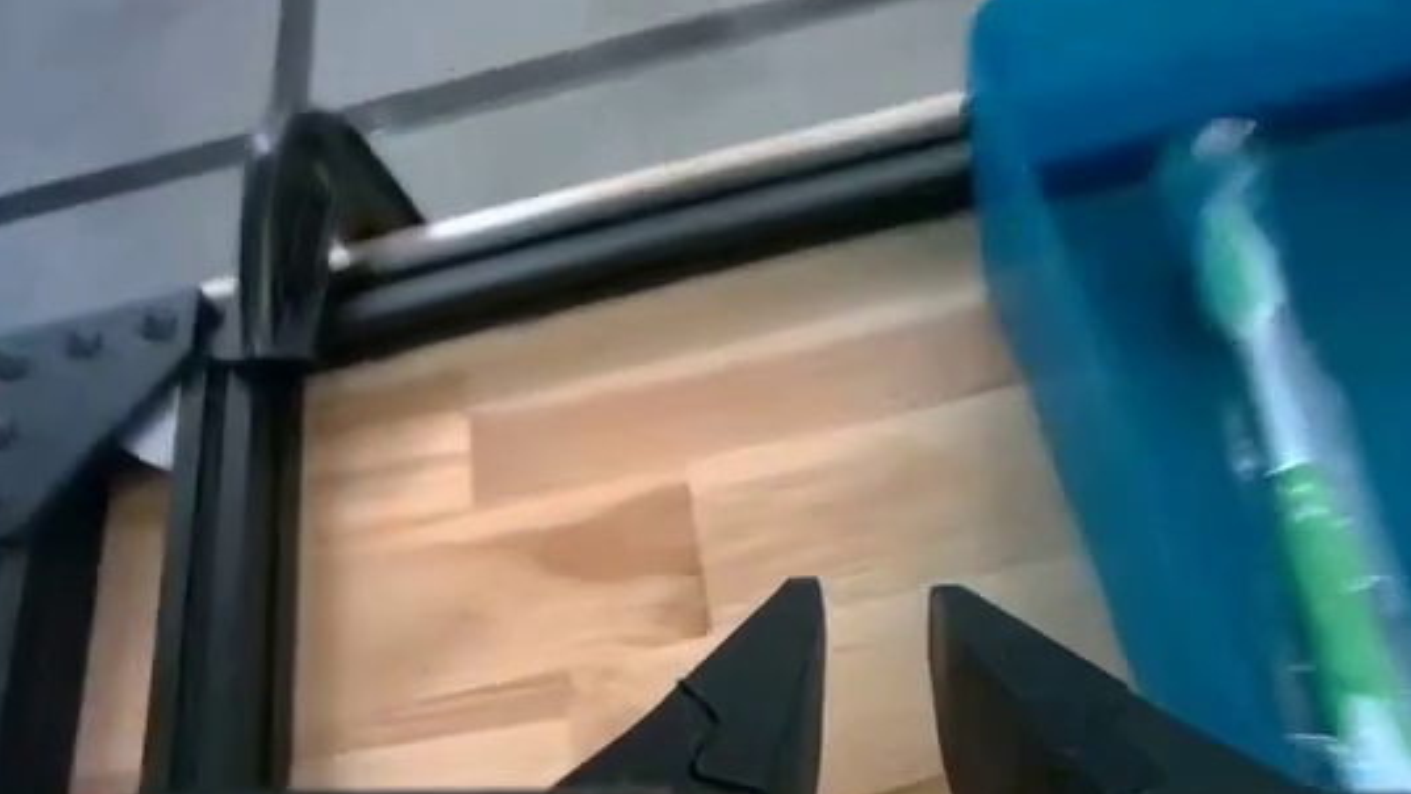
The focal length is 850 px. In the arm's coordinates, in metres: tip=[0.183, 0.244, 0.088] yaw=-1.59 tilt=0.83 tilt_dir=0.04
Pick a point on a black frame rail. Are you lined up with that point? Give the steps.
Black frame rail: pixel (608, 240)
Spot straight below the gripper: (873, 734)
Error right in the picture ≈ -0.066 m
Error up in the picture ≈ 0.127 m
Picture right, in the arm's axes = (cos(yaw), sin(yaw)) = (cos(-1.59), sin(-1.59)) = (-0.019, -1.000)
Picture up, in the arm's axes = (-sin(yaw), cos(yaw)) = (1.000, -0.019)
Move = error right × picture right + error up × picture up = -0.066 × (-0.019, -1.000) + 0.127 × (1.000, -0.019) = (0.128, 0.064) m
New position = tip + move = (0.183, 0.244) + (0.128, 0.064) = (0.311, 0.308) m
Length of the move = √(0.128² + 0.064²) = 0.143 m
Lined up (within 0.02 m)? 0.143 ≥ 0.02, so no
